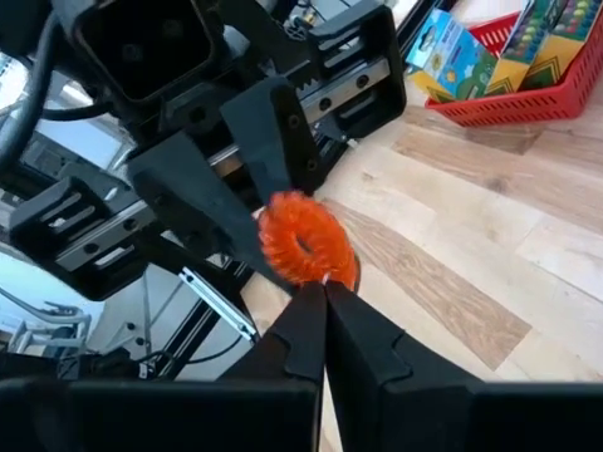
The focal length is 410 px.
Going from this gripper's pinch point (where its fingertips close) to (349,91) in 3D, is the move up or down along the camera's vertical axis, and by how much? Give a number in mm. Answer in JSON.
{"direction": "up", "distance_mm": 81}

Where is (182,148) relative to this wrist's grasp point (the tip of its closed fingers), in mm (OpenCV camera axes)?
(-51, -48, 43)

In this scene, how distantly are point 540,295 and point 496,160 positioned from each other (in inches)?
6.29

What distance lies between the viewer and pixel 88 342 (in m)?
3.257

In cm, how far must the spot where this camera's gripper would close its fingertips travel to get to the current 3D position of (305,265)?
1.5

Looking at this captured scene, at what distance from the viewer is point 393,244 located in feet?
1.579

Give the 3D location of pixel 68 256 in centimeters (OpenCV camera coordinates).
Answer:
(-10.0, 1.3, 17.1)

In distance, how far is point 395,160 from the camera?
1.828 ft

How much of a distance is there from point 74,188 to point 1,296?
12.920 ft

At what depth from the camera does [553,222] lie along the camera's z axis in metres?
0.354

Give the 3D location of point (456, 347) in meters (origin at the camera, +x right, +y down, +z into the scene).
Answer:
(0.136, 0.106, 0.362)

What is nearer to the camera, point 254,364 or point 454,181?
point 254,364

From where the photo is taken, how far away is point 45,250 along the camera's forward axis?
168mm

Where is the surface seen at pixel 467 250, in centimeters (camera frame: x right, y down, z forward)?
(16.2, 2.4, 40.3)

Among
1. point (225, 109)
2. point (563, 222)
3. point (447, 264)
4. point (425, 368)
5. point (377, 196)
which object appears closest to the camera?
point (425, 368)

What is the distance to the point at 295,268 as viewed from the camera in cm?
12.1

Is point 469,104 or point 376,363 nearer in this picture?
point 376,363

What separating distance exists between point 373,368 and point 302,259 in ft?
0.200

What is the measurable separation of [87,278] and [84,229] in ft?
0.089

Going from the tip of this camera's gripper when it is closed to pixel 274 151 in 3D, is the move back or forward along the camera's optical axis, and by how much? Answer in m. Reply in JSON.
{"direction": "forward", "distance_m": 0.044}

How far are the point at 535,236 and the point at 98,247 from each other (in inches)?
13.58

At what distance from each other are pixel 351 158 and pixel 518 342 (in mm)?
384

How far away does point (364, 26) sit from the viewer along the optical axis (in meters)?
0.180

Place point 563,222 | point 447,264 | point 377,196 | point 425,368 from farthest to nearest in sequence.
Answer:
point 377,196, point 447,264, point 563,222, point 425,368

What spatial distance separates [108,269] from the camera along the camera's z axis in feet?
0.640

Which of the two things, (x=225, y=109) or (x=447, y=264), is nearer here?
(x=225, y=109)

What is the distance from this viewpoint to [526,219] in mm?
375
